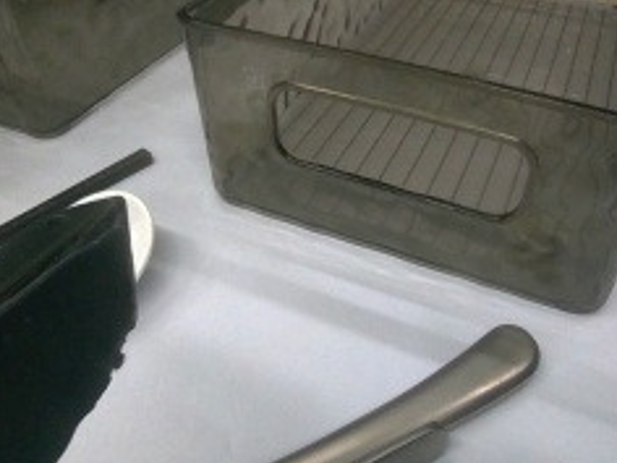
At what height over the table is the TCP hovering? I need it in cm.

7.5

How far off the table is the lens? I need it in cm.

15.4

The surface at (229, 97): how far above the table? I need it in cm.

5.3

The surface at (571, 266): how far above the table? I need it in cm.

2.2

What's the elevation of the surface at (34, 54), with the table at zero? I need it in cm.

4.0

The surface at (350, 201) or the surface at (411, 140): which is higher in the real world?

surface at (350, 201)

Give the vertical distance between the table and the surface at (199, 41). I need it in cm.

7.2

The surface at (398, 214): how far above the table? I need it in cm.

2.2

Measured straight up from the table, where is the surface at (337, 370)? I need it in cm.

0.0

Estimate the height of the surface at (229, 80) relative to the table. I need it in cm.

5.9

